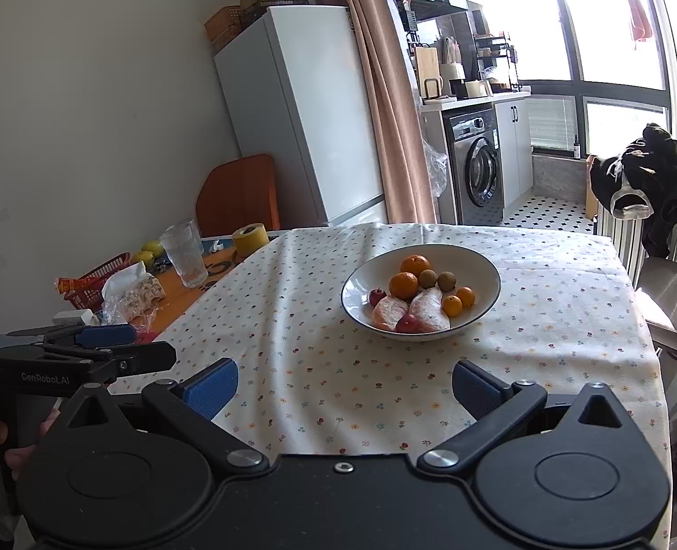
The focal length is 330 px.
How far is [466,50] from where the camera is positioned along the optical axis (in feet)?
7.22

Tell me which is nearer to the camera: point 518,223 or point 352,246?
point 352,246

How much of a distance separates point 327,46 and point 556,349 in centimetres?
122.3

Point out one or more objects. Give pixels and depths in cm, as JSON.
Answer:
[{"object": "white bowl", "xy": [473, 263], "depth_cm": 43.1}, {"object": "yellow tape roll", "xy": [250, 238], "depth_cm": 71.9}, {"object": "red basket", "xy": [95, 280], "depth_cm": 68.1}, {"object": "orange chair", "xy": [239, 195], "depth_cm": 132.5}]

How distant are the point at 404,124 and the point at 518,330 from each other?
117.3 cm

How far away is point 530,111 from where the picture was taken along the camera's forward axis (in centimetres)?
220.7

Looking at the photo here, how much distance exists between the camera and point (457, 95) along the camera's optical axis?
5.796 ft

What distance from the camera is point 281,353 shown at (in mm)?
410

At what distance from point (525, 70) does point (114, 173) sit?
9.549ft

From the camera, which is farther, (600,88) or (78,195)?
(600,88)

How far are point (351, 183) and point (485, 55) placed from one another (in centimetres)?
204.7

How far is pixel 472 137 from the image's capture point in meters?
1.69

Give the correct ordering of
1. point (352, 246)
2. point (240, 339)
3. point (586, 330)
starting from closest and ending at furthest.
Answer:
point (586, 330), point (240, 339), point (352, 246)

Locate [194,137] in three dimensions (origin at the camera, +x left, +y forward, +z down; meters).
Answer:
(0.646, 1.315, -0.620)

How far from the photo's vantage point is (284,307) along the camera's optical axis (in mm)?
497

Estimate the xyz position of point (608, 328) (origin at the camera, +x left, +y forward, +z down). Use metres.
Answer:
(-0.313, 0.292, 0.060)

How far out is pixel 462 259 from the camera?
448 mm

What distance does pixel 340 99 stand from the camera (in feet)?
3.74
